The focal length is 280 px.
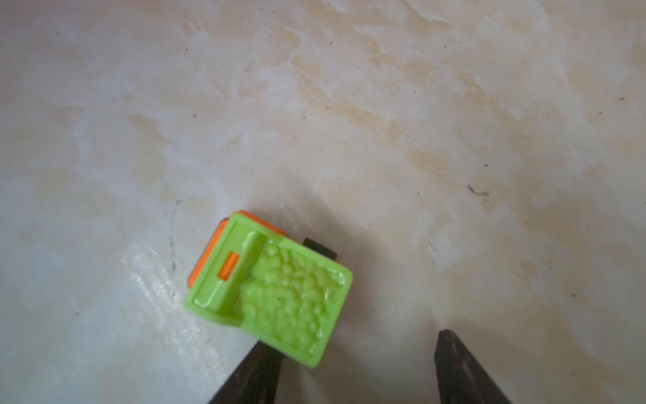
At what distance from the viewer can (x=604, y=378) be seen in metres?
0.093

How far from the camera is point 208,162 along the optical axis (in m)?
0.121

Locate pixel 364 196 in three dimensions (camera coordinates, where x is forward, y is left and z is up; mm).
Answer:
(113, -17, 3)

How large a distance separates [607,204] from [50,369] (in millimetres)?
216

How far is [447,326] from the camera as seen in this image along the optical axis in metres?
0.101

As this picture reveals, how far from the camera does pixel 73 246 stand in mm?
118

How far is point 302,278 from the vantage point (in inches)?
3.51

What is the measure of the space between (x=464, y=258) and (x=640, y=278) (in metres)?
0.070

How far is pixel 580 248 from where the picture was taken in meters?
0.102

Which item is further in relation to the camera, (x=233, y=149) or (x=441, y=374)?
(x=233, y=149)

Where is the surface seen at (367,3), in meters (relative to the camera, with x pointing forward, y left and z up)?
(0.132, -0.022, 0.091)

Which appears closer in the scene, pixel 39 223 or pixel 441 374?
pixel 441 374

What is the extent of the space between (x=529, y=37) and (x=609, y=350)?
0.129 meters

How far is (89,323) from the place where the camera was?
4.42 inches

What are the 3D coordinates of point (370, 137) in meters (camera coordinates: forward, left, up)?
(0.118, -0.021, 0.026)

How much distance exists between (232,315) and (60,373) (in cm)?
6.9

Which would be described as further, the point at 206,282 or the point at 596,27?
the point at 596,27

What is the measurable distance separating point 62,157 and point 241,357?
0.103 m

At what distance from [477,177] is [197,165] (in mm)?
116

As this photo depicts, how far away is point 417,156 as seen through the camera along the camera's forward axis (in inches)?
4.52

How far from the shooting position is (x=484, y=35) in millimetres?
124
